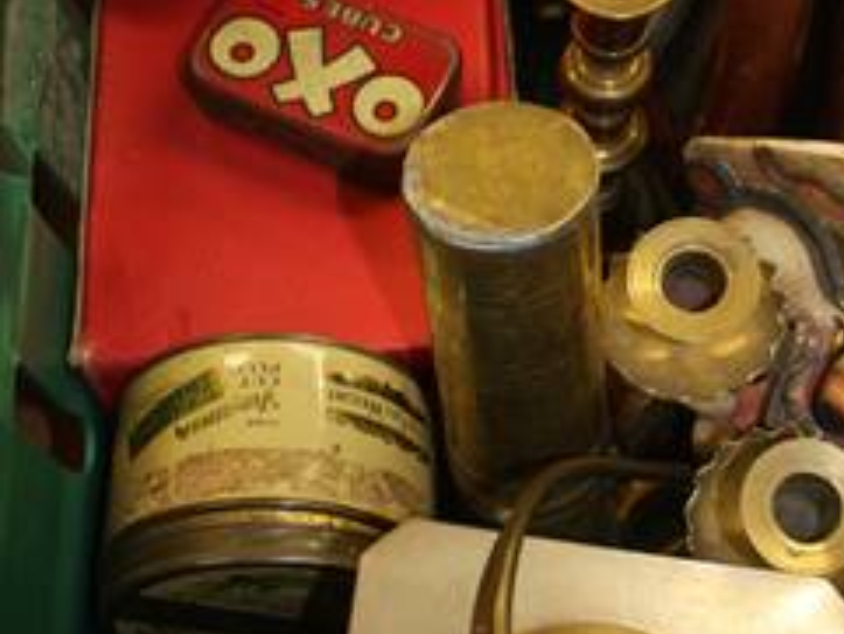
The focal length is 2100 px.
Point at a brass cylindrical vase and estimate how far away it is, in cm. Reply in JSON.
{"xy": [509, 292], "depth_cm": 57.1}
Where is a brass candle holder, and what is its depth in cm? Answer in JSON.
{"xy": [614, 22], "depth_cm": 64.5}
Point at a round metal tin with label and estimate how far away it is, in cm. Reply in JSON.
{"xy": [253, 499], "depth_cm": 61.6}
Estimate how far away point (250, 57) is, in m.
0.691
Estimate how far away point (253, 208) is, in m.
0.693
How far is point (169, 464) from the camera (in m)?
0.625
